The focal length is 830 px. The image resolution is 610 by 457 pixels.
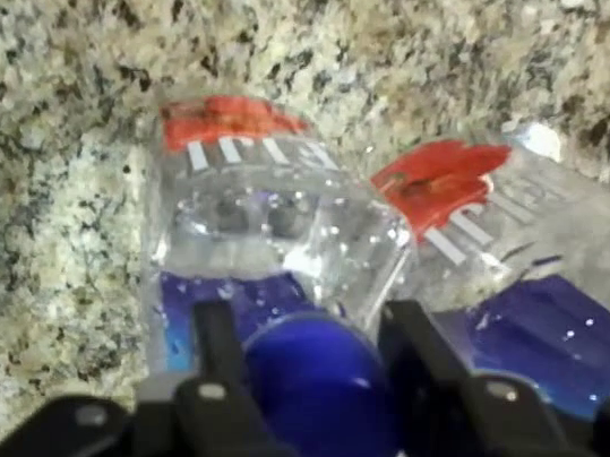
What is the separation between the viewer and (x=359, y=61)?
0.32m

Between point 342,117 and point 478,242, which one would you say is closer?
point 478,242

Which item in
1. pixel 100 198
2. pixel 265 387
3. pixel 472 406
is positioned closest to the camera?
pixel 472 406

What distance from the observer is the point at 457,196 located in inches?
10.53

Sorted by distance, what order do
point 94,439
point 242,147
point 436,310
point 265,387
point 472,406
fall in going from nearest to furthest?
point 94,439, point 472,406, point 265,387, point 242,147, point 436,310

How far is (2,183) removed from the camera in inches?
12.05

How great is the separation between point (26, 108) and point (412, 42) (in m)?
0.14

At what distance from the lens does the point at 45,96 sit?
0.30m

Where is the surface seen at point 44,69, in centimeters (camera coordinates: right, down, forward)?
(-9.5, -5.9, 29.7)

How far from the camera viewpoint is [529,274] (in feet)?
0.76

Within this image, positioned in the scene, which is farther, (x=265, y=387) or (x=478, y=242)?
(x=478, y=242)

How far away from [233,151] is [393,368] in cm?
7.9

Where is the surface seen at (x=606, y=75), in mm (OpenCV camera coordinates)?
(111, -57, 340)

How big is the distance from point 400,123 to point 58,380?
173mm

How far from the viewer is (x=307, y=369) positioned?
0.15 meters

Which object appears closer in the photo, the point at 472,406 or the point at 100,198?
the point at 472,406

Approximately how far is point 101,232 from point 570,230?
6.71 inches

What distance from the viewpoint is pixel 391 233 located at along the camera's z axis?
7.96 inches

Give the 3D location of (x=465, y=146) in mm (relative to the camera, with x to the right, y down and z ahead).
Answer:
(54, -28, 303)

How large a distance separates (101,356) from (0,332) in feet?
0.14

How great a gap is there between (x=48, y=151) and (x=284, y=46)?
96 mm

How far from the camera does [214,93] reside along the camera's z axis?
0.31 meters

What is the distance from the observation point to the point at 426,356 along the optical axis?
0.486 ft
